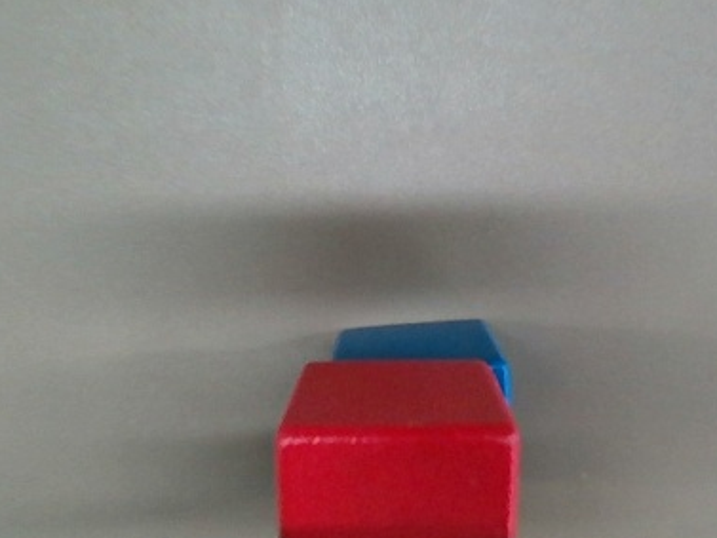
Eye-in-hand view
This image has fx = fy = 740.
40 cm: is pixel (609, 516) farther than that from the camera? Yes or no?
No
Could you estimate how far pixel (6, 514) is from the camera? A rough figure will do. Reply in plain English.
The distance between the lens and pixel (6, 514) is 25 cm.
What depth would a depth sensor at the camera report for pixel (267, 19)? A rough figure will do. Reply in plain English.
The z-distance from the camera to pixel (267, 19) is 23 cm.
